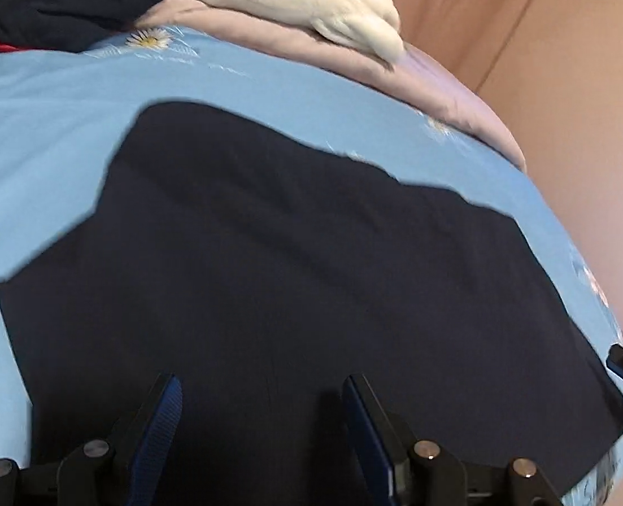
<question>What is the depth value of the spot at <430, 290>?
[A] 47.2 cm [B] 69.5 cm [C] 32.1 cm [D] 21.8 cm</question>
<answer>D</answer>
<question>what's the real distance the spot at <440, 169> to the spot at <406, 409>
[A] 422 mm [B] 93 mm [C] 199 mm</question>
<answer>A</answer>
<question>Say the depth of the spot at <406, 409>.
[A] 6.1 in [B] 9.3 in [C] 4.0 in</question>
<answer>A</answer>
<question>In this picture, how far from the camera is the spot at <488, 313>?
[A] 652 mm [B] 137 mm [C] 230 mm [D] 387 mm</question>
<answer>C</answer>
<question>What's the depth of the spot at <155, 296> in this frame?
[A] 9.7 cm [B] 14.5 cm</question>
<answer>B</answer>
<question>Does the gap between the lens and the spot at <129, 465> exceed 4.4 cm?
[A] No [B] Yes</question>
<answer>B</answer>
